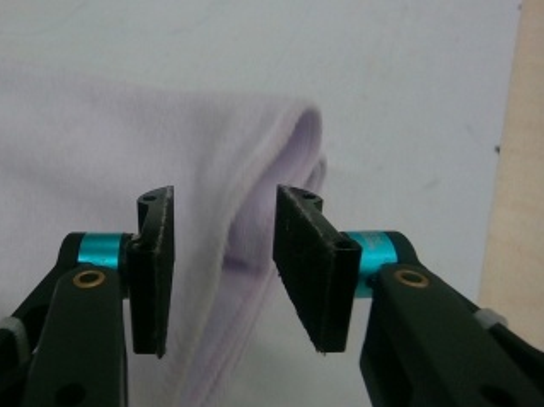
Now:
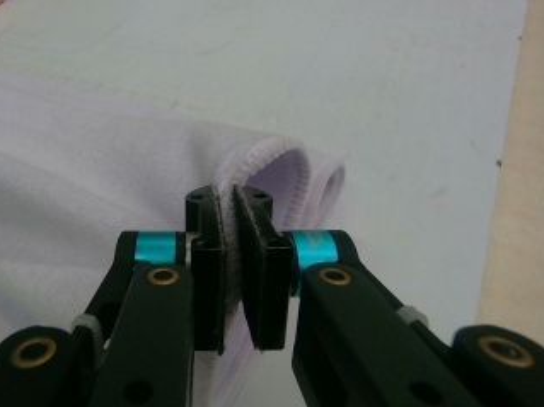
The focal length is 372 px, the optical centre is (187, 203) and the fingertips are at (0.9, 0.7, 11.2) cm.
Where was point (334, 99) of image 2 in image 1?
[316, 80]
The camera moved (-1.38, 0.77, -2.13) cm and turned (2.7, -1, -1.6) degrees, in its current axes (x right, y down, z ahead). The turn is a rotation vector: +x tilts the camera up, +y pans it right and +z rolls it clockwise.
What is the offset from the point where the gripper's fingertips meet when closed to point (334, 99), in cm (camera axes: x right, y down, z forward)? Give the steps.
Same point in image 1: (316, 80)
Lens distortion: small
Corrected for the turn = (316, 80) rotated by (-2.7, 1, 1.6) degrees = (325, 102)
Shift in x = 325 - 334 = -9 px, too small to triangulate
Depth ≈ 24.6 cm
Right of the camera = (x - centre x) · depth / focal length = (334 - 187) · 24.6 / 372 = 9.7 cm
Down from the camera = (y - centre y) · depth / focal length = (99 - 203) · 24.6 / 372 = -6.9 cm
From the fingertips = (right, down, depth) - fingertips = (9.7, -6.9, 24.6) - (0.9, 0.7, 11.2) = (8.8, -7.6, 13.4) cm
If I closed now, would that point be between the fingertips? no
